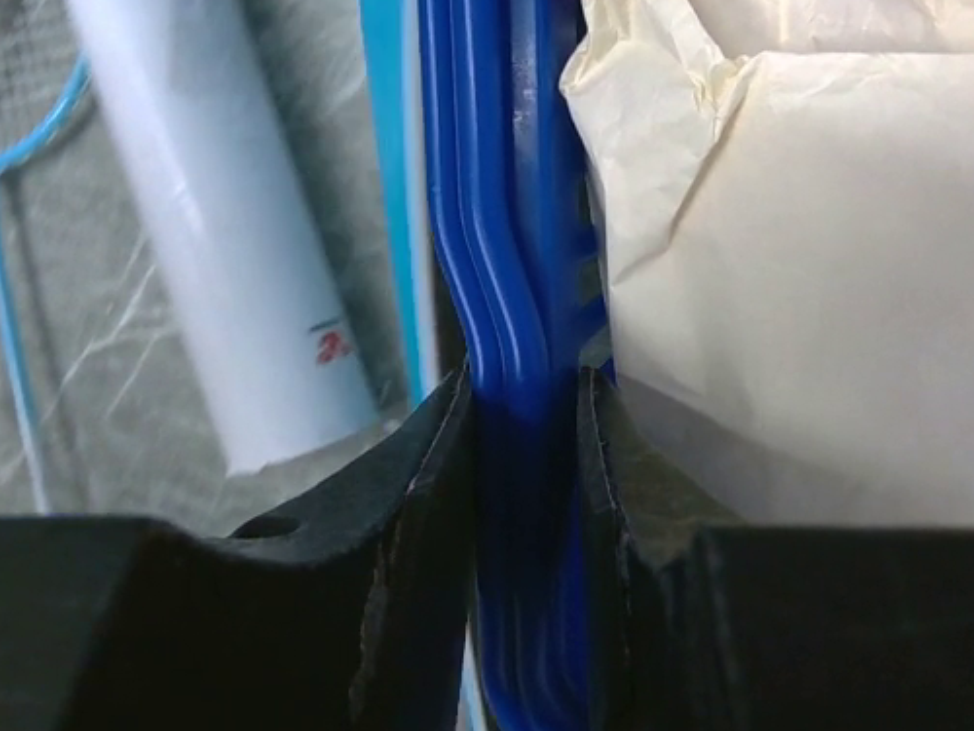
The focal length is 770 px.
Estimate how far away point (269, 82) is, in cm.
34.9
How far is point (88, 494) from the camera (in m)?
0.41
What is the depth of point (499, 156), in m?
0.12
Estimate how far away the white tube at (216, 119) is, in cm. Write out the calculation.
Actual size ≈ 6.3 cm
Opposite edges: (120, 153), (271, 100)
Size in pixels = √((271 - 120)² + (153 - 100)²) = 160 px
Distance from the camera = focal length · actual size / size in pixels = 770 · 6.3 / 160 = 30.3 cm
